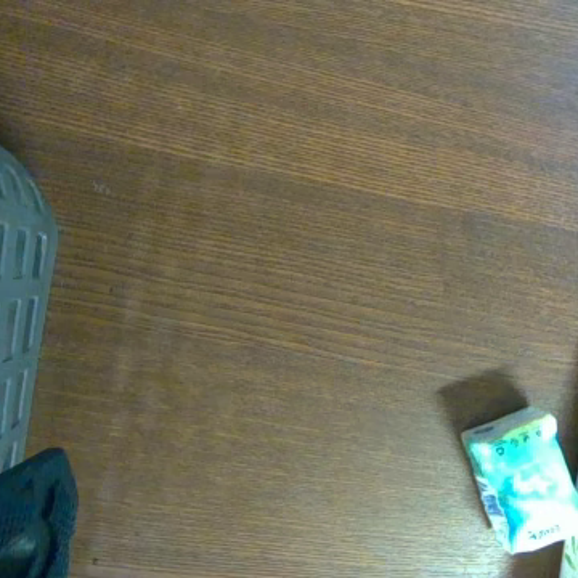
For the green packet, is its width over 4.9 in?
no

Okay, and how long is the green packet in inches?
2.9 in

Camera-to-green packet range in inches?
11.7 in

